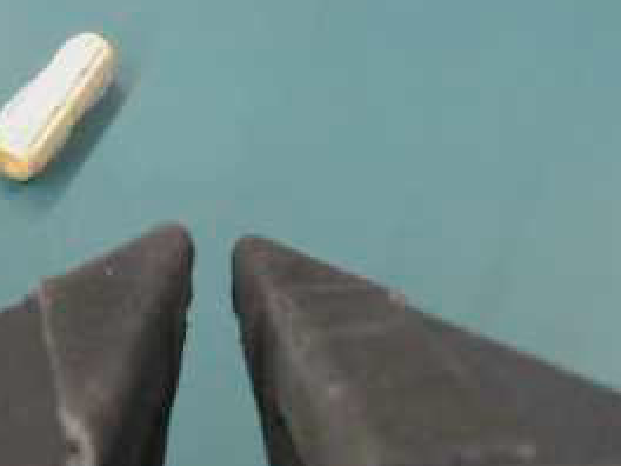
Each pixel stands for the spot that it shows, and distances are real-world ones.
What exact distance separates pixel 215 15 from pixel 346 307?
111mm

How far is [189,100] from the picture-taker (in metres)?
0.219

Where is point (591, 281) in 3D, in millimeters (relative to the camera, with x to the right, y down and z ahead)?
(40, 7, 222)

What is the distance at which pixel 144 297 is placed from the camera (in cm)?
12.7

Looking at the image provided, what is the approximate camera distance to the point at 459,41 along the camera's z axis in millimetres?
238

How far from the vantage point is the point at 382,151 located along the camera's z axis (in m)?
0.223

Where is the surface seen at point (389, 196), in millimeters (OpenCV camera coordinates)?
(11, -5, 220)

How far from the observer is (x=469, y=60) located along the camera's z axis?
0.237m

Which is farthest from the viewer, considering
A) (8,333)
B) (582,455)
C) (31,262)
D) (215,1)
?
(215,1)

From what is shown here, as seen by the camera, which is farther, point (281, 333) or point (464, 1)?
point (464, 1)

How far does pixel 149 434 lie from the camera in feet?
0.420

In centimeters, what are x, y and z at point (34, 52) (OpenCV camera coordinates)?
(-3.9, -2.6, 21.5)

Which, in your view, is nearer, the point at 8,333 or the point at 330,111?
the point at 8,333

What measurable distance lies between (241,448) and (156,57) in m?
0.061

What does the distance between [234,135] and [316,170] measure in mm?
13

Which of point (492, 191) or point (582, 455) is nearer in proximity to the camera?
point (582, 455)

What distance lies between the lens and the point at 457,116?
231 millimetres

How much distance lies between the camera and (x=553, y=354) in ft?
0.701

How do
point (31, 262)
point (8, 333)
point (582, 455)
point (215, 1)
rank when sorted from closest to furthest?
point (582, 455), point (8, 333), point (31, 262), point (215, 1)

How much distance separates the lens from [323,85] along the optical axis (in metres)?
0.226

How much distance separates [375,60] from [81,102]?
0.048m

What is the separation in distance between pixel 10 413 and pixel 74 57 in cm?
11.6
